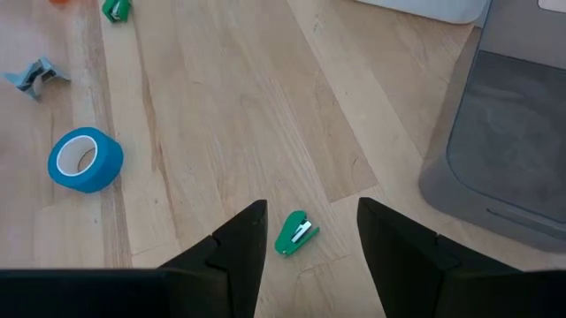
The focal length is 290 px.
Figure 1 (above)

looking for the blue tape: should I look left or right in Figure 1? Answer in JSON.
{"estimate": "left"}
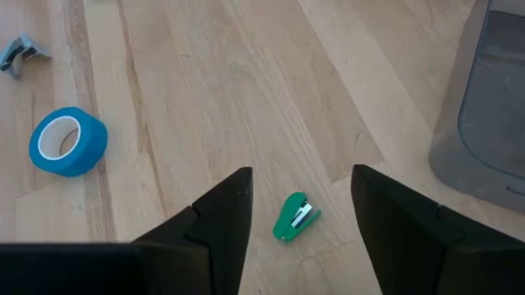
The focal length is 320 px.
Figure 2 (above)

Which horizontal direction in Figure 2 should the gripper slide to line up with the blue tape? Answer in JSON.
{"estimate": "left"}
